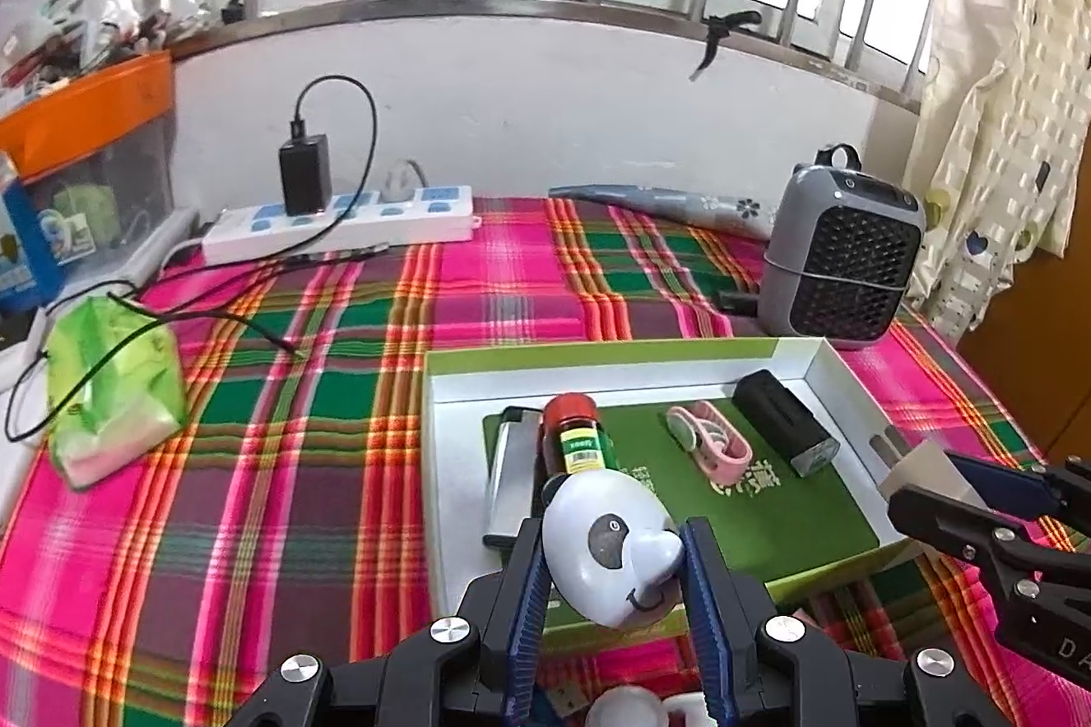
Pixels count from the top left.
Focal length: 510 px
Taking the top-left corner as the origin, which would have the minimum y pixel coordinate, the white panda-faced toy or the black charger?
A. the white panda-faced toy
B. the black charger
B
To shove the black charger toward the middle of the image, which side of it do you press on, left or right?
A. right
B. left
B
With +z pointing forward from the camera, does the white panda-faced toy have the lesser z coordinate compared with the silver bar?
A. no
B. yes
B
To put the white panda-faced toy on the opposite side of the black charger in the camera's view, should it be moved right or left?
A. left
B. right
A
